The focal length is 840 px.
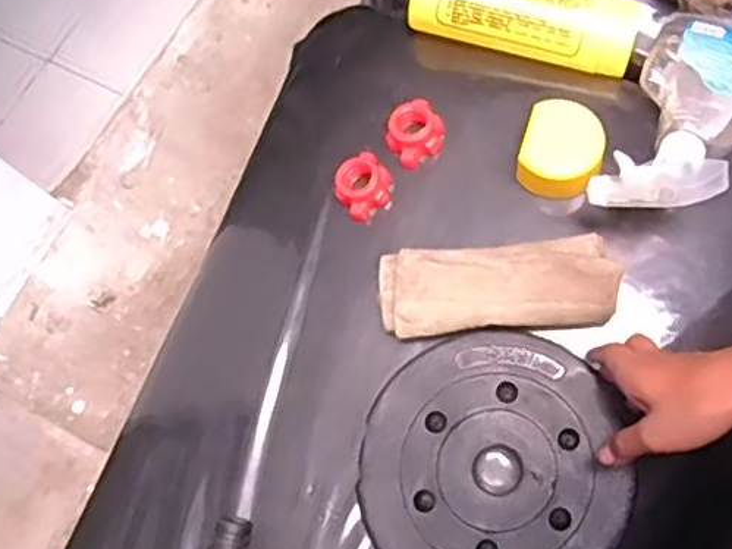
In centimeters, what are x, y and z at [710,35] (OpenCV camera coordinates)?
(26.5, -18.4, 61.9)

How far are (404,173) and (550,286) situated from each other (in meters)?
0.159

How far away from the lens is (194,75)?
142.3cm

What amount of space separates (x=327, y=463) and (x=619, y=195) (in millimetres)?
273

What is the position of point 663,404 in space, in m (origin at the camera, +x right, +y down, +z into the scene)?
(0.164, 0.072, 0.444)

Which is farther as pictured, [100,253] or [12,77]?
[12,77]

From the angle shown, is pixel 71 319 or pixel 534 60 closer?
pixel 534 60

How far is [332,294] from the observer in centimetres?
62.3

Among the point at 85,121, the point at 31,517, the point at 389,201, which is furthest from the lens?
the point at 85,121

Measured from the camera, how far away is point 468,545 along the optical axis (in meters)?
0.536

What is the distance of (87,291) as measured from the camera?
4.359 feet

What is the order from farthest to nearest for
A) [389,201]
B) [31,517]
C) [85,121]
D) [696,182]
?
[85,121]
[31,517]
[389,201]
[696,182]

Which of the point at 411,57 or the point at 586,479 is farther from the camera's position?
the point at 411,57

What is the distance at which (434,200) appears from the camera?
63.8 centimetres

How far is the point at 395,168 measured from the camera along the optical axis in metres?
0.645

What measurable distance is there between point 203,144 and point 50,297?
320 mm

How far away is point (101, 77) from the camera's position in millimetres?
1805

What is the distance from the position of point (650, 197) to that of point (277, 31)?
1047mm

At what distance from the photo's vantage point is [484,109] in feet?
2.165

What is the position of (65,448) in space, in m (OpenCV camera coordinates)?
(-0.426, 0.252, 1.296)

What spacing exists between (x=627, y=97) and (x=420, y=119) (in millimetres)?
169

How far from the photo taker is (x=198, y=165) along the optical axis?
136.4cm

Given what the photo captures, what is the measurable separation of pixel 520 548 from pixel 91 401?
873 mm
